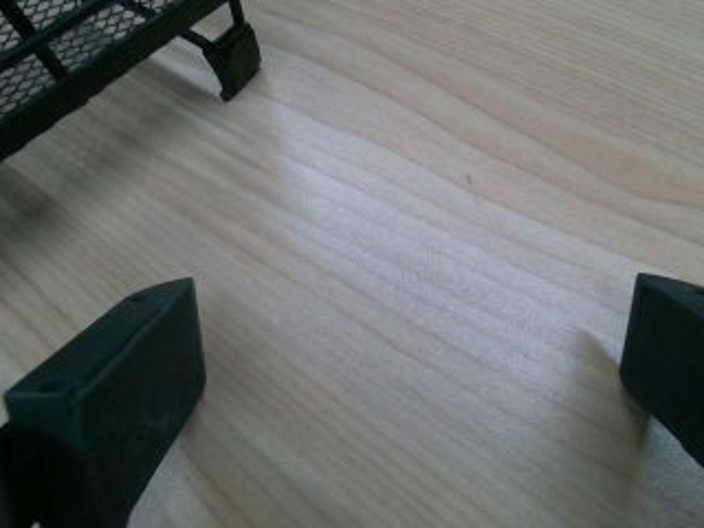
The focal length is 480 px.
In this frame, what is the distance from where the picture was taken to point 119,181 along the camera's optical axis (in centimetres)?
12.7

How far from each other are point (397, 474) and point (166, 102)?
0.383 ft

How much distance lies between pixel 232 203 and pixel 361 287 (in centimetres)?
4.0

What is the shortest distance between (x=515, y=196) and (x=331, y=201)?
4.7 centimetres

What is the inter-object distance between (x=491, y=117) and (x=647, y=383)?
0.083 metres

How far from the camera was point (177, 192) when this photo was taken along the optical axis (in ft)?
0.408

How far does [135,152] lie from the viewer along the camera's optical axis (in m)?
0.131

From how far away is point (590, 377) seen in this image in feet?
0.324

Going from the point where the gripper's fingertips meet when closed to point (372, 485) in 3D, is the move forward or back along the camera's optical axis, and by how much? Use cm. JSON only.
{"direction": "back", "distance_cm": 2.1}

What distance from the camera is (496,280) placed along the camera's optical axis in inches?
4.33

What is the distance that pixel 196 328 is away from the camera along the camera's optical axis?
0.276ft

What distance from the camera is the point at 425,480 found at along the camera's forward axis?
0.091 meters

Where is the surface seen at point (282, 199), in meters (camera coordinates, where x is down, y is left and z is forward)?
(-0.016, 0.017, 0.122)

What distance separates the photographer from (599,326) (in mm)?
104

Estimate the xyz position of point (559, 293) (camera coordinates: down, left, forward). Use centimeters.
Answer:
(0.7, -4.8, 10.8)

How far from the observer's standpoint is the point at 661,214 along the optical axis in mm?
116

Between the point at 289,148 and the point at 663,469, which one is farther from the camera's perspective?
the point at 289,148

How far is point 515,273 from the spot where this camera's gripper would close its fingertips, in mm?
25

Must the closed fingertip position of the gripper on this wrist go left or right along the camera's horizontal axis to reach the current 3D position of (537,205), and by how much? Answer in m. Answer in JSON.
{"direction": "right", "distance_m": 0.033}

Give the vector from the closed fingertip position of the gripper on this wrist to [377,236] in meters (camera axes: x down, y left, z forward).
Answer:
(-0.013, 0.008, 0.005)

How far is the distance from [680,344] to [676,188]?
6.8cm

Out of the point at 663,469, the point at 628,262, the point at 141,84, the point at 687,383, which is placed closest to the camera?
the point at 687,383

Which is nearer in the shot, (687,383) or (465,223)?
(687,383)

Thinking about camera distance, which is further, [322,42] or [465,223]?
[322,42]

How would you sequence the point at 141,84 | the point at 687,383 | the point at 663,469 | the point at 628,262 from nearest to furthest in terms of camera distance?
the point at 687,383 → the point at 663,469 → the point at 628,262 → the point at 141,84

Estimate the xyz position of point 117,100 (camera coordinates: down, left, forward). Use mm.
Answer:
(-47, 67, 140)

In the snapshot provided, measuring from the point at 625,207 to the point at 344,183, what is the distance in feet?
0.236
